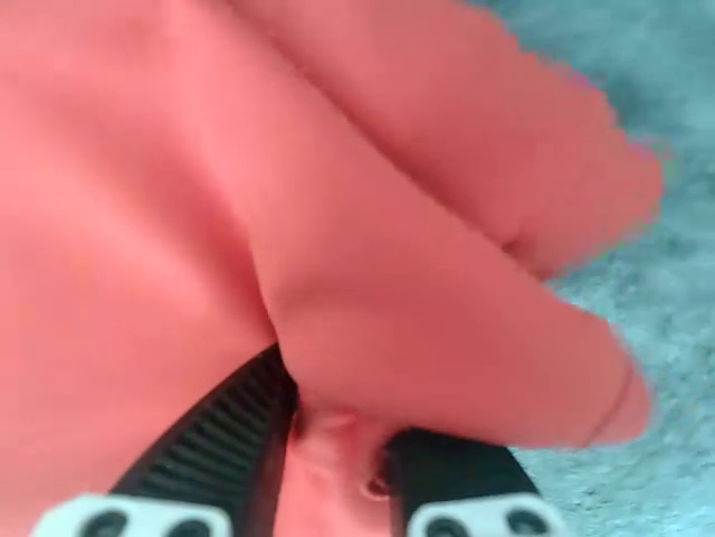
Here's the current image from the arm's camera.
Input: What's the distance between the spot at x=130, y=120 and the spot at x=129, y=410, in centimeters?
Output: 8.4 centimeters
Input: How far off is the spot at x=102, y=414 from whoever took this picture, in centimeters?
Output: 15.1 centimeters
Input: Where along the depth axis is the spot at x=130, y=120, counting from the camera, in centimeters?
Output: 12.0 centimeters
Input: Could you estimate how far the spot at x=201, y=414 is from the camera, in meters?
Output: 0.098 meters
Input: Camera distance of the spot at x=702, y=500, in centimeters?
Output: 18.6 centimeters
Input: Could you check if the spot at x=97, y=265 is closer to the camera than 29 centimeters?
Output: yep
